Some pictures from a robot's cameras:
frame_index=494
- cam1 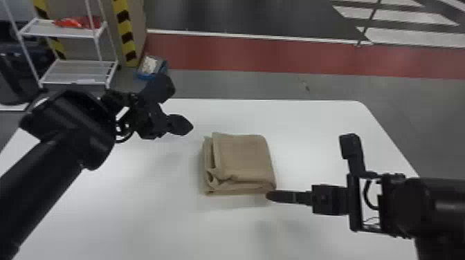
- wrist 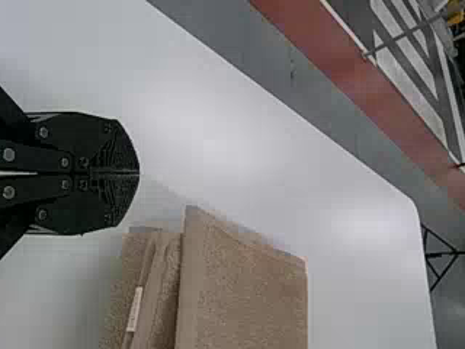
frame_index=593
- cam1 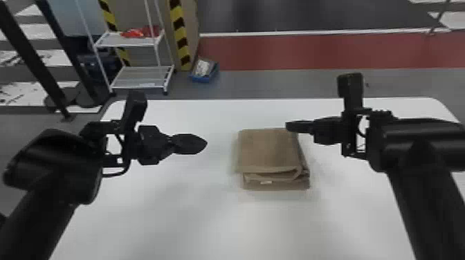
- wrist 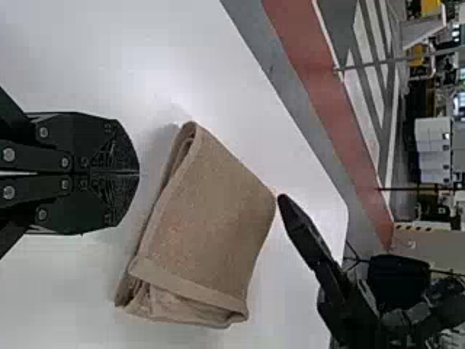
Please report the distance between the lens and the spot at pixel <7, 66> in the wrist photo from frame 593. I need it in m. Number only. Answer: 0.225
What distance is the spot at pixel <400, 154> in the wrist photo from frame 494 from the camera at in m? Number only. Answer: 2.979
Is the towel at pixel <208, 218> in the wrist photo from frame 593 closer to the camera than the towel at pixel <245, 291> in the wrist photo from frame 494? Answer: no
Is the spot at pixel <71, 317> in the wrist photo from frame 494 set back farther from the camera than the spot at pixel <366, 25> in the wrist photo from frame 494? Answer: no
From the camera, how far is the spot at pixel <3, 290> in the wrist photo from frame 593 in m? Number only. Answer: 0.224
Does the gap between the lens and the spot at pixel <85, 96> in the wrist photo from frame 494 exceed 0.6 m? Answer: no
